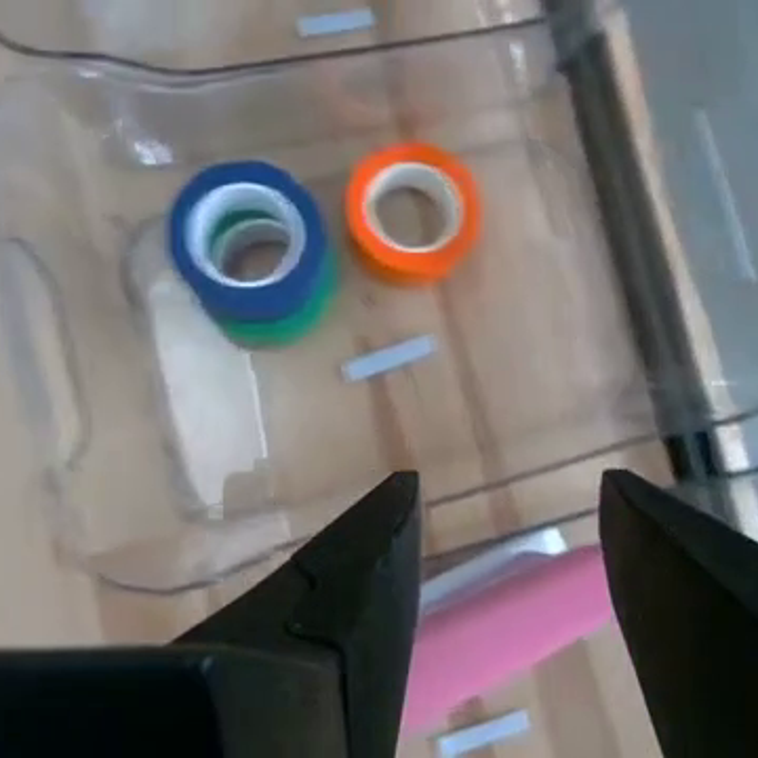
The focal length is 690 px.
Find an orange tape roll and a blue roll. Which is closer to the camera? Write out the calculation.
Orange tape roll: pixel (411, 167), depth ~ 31.2 cm
Blue roll: pixel (247, 186), depth ~ 27.2 cm
Depths: 27.2 < 31.2
Answer: blue roll
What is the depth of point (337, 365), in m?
0.323
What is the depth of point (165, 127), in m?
0.321
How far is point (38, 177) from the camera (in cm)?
30.7
